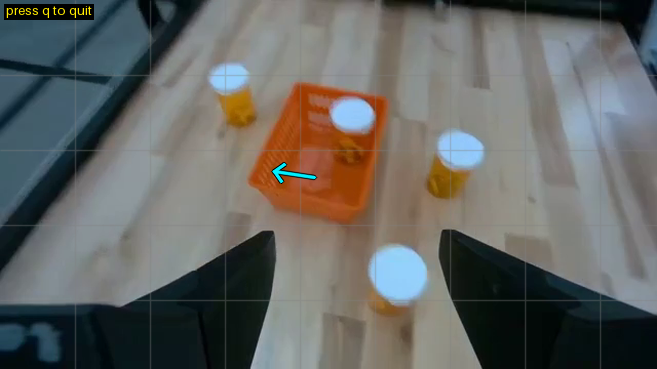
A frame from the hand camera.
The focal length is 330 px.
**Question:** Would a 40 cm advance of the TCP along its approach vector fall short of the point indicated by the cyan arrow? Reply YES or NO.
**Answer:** NO

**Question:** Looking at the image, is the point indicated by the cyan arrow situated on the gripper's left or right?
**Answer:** left

